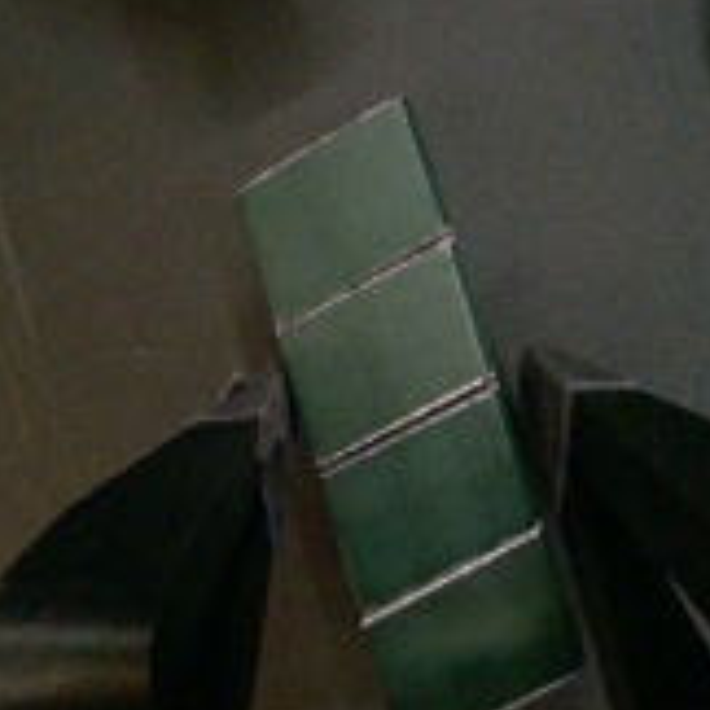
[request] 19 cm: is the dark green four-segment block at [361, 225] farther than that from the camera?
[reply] no
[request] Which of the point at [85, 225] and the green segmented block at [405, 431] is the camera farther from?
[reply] point at [85, 225]
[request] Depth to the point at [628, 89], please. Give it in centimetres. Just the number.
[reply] 15.9
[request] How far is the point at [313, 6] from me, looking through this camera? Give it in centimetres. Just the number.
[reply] 16.8
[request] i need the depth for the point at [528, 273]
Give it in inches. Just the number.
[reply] 6.3
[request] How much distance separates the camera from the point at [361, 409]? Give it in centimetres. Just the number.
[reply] 12.6
